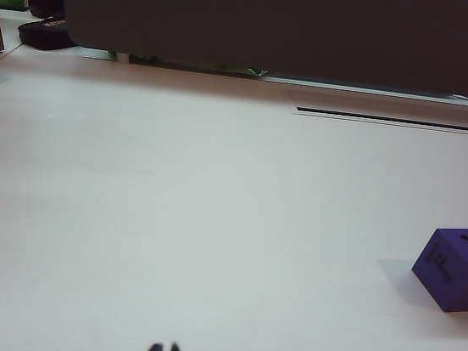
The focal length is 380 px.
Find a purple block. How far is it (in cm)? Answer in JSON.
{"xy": [445, 269], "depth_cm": 32.6}
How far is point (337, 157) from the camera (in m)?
0.537
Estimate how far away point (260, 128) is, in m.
0.583
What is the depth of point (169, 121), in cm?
56.4
